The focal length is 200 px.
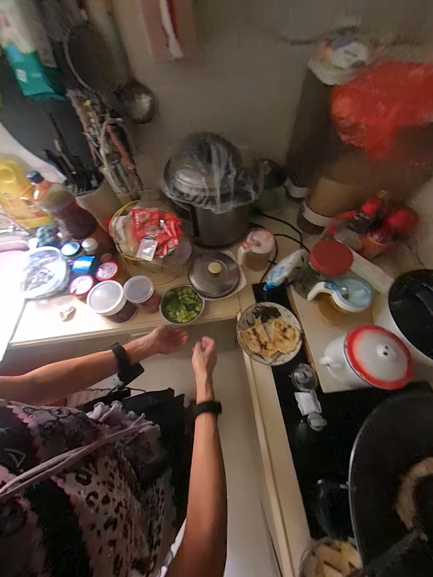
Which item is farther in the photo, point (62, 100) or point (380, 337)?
point (62, 100)

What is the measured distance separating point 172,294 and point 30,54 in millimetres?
613

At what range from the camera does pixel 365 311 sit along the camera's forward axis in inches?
20.23

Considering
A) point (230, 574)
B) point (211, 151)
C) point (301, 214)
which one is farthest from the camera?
point (230, 574)

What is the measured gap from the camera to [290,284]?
60.9cm

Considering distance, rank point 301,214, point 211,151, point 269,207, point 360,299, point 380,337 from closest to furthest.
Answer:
point 380,337 < point 360,299 < point 211,151 < point 301,214 < point 269,207

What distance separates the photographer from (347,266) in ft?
1.574

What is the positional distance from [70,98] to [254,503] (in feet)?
6.039

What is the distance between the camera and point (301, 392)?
51.8 cm

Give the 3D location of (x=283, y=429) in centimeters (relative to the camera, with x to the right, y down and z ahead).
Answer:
(33.9, 71.3, 99.7)

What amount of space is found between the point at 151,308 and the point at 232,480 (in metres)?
1.202

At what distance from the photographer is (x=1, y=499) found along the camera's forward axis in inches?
5.42

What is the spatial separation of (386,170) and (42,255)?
1122mm

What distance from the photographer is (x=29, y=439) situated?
0.191 metres

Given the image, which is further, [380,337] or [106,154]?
[106,154]

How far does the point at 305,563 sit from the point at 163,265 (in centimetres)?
75.6

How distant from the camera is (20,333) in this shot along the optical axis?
62.1cm

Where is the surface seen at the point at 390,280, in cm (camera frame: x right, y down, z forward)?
(42.8, -2.1, 48.8)

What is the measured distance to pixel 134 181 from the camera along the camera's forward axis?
640 millimetres

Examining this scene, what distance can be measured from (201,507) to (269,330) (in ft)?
1.327

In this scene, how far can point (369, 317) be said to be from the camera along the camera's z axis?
50.6 centimetres

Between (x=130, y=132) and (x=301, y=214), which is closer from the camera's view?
(x=130, y=132)

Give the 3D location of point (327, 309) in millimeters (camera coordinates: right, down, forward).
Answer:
(319, 60, 569)
